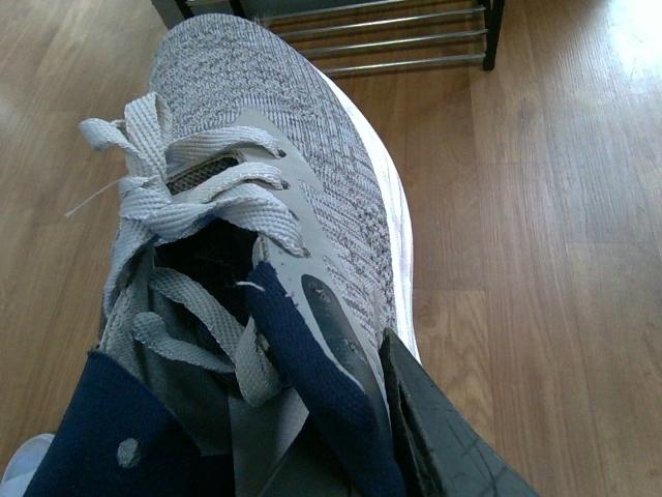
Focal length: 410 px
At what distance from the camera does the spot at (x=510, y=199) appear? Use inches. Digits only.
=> 23.6
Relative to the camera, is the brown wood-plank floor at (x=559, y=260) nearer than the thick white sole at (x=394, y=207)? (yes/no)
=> no
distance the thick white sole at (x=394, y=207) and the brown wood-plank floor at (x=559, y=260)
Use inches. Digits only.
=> 19.8
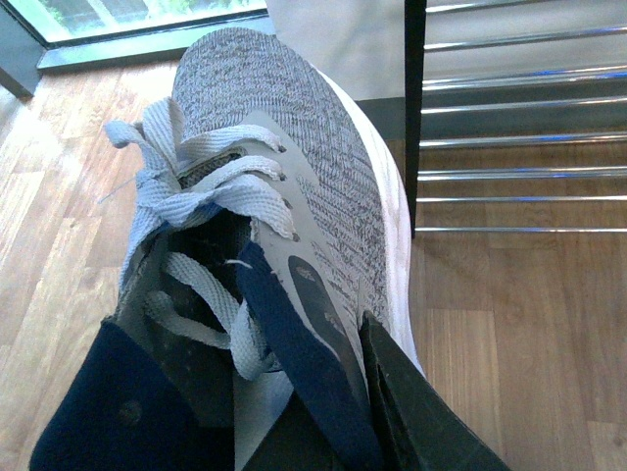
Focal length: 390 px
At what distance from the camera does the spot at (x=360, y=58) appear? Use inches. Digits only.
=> 22.1
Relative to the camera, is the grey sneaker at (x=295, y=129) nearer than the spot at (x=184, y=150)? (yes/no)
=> no
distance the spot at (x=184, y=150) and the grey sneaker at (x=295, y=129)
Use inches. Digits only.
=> 1.8
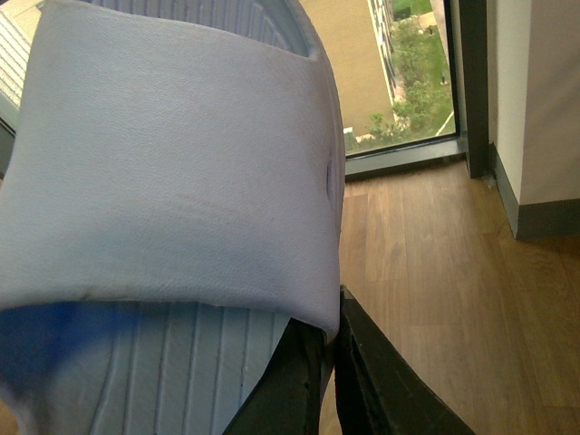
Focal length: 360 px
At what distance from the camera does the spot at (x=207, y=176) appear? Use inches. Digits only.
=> 3.1
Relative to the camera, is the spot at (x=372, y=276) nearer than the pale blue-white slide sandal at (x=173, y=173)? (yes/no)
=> no
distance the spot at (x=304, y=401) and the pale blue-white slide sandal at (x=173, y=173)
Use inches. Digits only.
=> 2.1
